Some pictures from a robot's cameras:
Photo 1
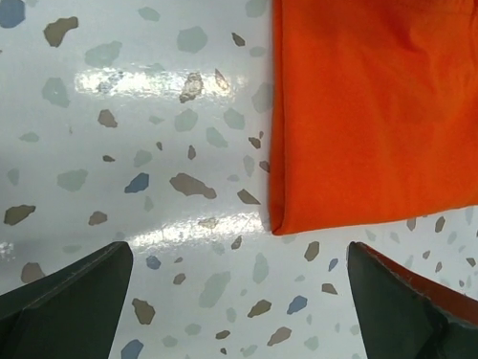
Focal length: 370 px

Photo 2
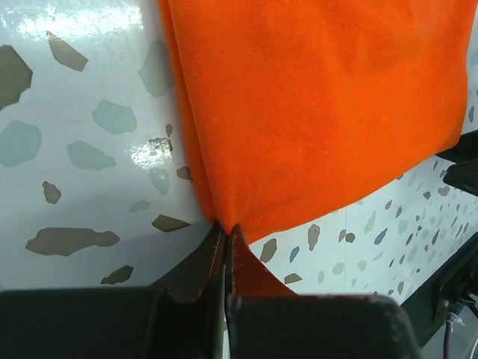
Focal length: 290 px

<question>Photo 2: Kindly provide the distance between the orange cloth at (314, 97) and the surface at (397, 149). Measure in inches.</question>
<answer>3.2</answer>
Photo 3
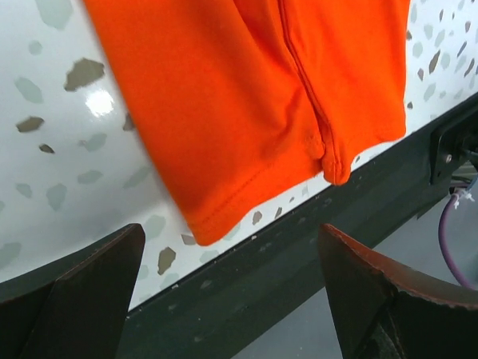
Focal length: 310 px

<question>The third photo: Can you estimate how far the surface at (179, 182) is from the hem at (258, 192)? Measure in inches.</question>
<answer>2.2</answer>
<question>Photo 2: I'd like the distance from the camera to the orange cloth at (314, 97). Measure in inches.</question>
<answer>5.9</answer>
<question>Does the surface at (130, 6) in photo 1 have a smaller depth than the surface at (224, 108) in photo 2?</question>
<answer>No.</answer>
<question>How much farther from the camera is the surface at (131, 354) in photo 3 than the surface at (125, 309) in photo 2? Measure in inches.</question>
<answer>7.1</answer>
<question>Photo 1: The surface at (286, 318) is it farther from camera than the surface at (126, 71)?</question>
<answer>Yes.</answer>
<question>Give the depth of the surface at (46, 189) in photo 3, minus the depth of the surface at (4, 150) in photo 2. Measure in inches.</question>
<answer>2.2</answer>
